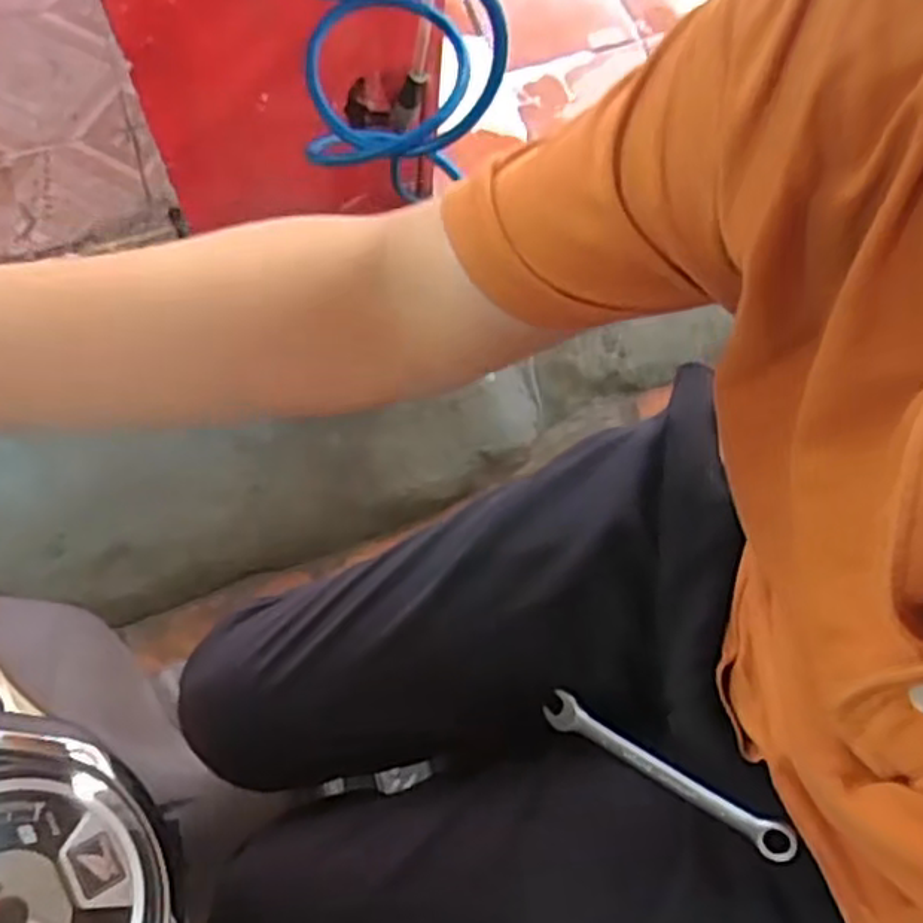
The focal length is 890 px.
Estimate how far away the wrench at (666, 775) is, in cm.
49.3
